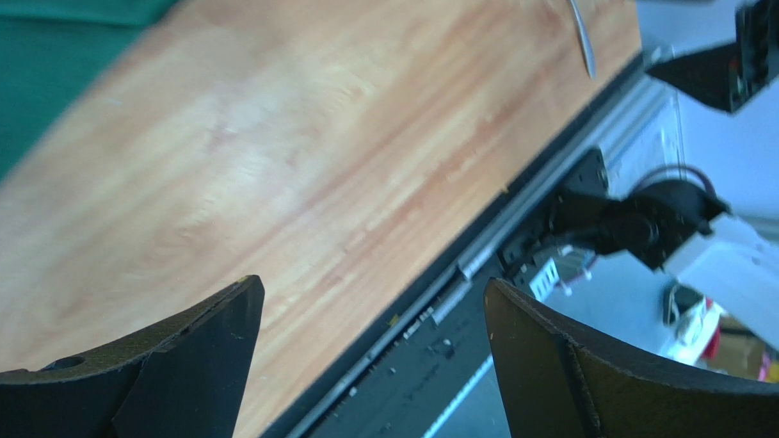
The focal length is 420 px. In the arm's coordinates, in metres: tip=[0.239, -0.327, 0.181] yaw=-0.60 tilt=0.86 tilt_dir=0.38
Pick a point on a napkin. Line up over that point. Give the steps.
Napkin: at (7, 96)
Where the gripper would land: (240, 221)
Error right in the picture ≈ -0.113 m
Error up in the picture ≈ 0.074 m
Picture right, in the arm's axes = (cos(yaw), sin(yaw)) = (cos(-0.60), sin(-0.60)) = (0.825, -0.565)
Picture up, in the arm's axes = (-sin(yaw), cos(yaw)) = (0.565, 0.825)
Move = error right * picture right + error up * picture up = -0.113 * (0.825, -0.565) + 0.074 * (0.565, 0.825) = (-0.051, 0.125) m
Target = tip + move = (0.239, -0.327) + (-0.051, 0.125) = (0.188, -0.202) m
Distance to move = sqrt((-0.051)^2 + 0.125^2) = 0.135 m
Lined up before the move (within 0.02 m)? 0.135 >= 0.02, so no
